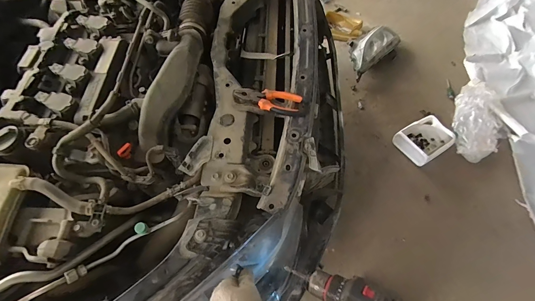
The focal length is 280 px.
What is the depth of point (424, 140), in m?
1.479
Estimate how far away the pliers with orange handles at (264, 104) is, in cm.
61.1
